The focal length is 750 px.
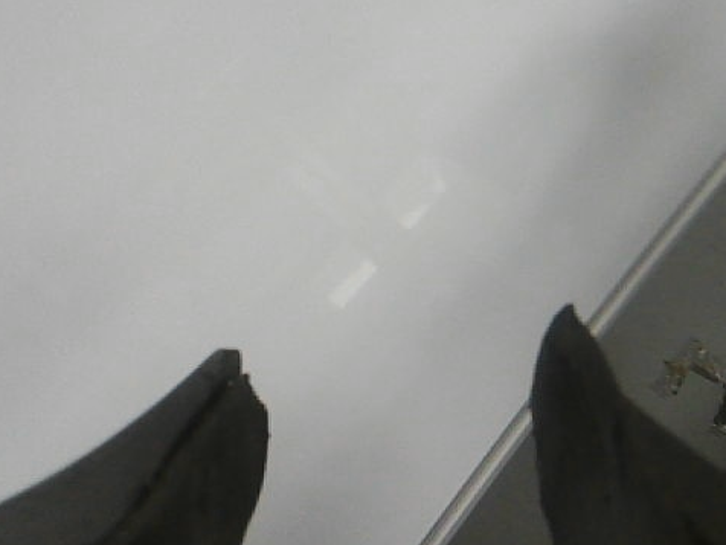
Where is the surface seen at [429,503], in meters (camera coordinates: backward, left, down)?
(-0.415, -0.036, 0.125)

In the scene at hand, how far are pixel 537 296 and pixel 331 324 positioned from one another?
0.130 metres

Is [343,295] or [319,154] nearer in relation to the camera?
[319,154]

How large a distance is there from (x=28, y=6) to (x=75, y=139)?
45 millimetres

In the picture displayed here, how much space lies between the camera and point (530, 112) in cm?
36.7

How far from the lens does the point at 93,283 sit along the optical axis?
0.285 meters

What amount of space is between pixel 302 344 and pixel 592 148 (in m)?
0.190

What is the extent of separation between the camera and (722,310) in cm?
111.5

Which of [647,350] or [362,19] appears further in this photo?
[647,350]

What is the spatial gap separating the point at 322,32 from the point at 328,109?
1.21 inches

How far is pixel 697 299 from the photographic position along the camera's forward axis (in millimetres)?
1127

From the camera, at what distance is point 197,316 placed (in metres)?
0.311

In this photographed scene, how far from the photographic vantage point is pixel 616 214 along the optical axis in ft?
1.399

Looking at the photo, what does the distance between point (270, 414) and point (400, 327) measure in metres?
0.074

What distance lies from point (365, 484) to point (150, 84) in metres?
0.223

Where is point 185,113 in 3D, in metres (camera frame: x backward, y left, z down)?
(-0.281, 0.066, -0.059)

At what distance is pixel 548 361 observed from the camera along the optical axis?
11.7 centimetres

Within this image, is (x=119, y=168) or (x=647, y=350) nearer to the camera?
(x=119, y=168)

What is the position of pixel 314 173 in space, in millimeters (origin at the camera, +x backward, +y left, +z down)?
(-316, 20, -42)

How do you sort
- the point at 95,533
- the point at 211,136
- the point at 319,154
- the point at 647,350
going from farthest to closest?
the point at 647,350, the point at 319,154, the point at 211,136, the point at 95,533

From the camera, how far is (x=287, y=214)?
31.6 centimetres

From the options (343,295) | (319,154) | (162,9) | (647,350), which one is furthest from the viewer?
(647,350)

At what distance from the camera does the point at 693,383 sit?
1.091m
